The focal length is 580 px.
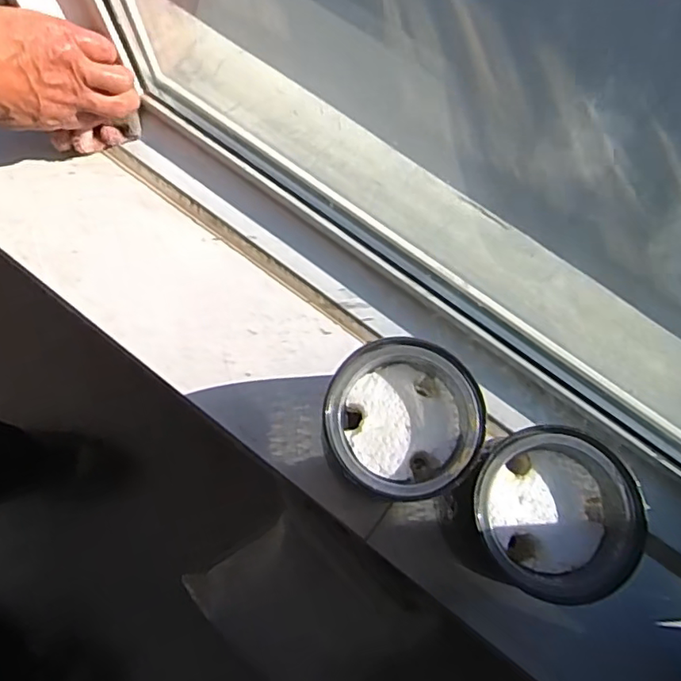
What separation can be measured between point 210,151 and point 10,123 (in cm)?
16.6

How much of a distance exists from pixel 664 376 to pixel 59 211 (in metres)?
0.572

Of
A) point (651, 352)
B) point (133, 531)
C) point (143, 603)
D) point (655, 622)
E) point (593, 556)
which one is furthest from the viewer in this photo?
point (133, 531)

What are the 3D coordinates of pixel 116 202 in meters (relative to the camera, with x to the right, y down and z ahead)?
(-0.212, -0.130, 0.540)

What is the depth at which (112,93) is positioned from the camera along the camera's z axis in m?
0.468

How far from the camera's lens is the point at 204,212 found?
0.536m

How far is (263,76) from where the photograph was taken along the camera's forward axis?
62.0 centimetres

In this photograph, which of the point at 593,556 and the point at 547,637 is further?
the point at 547,637

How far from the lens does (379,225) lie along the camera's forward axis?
1.668 ft

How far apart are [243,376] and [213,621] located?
59.0 cm

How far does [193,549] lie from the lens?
3.225ft

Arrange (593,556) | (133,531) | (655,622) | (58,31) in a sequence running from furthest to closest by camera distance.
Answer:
1. (133,531)
2. (655,622)
3. (58,31)
4. (593,556)

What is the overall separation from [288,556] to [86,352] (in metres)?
0.531

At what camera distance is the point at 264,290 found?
521 millimetres

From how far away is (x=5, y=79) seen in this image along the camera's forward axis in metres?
0.398

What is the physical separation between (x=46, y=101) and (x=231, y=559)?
29.65 inches

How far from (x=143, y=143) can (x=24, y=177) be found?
117 millimetres

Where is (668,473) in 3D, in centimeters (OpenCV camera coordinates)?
(25.8, 10.5, 47.2)

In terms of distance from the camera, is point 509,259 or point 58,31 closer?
point 58,31

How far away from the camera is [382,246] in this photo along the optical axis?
19.84 inches

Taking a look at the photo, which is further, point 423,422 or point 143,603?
point 143,603

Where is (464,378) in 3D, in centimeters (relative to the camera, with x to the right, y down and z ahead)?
(8.1, 2.5, 38.6)

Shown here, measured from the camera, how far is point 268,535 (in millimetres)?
974
